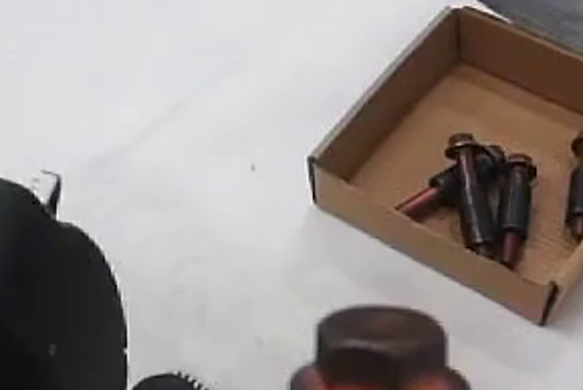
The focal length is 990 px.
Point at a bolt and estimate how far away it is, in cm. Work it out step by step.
Pixel: (462, 150)
Edges: (460, 133), (482, 254)
Size in the image = √((482 − 460)² + (254 − 133)²) = 123 px
Actual size ≈ 7.0 cm
Depth = focal length × actual size ÷ size in the image = 990 × 7.0 ÷ 123 = 56.3 cm
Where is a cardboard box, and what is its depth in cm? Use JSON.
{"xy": [481, 75], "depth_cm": 62.4}
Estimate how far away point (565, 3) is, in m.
0.673
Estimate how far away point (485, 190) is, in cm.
54.3
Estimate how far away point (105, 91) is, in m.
0.616
